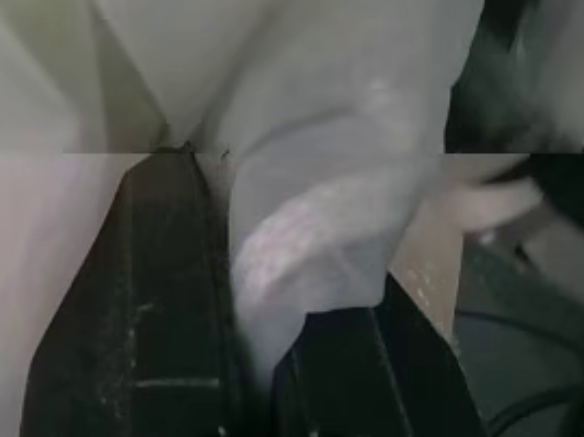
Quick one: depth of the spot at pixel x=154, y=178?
around 7.5 centimetres
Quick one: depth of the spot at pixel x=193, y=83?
around 8.3 centimetres
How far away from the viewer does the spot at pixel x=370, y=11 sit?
around 7.8 centimetres
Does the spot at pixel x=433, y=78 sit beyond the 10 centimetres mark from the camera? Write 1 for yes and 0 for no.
0
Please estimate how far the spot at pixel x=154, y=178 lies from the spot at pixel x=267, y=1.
around 2.1 centimetres
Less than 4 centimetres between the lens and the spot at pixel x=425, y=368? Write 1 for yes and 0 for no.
0
